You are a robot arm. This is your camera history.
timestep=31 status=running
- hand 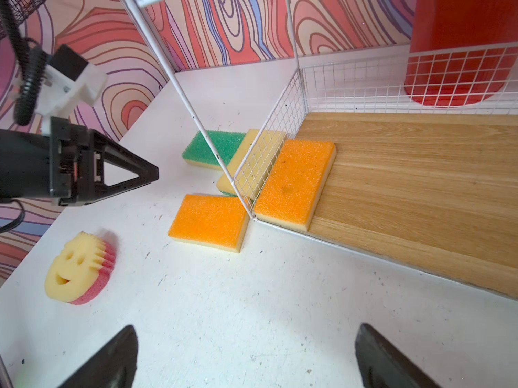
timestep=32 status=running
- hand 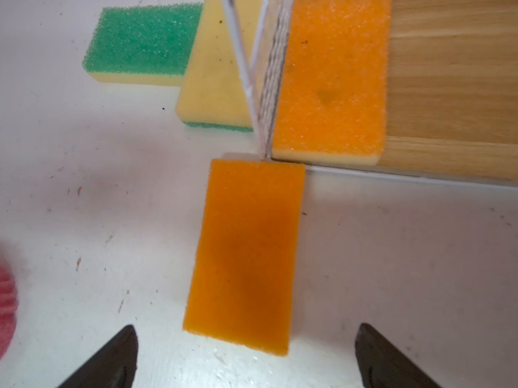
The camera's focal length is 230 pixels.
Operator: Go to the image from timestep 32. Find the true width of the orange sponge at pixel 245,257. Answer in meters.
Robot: 0.068 m.
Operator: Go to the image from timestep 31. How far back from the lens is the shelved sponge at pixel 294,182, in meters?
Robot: 0.286 m.
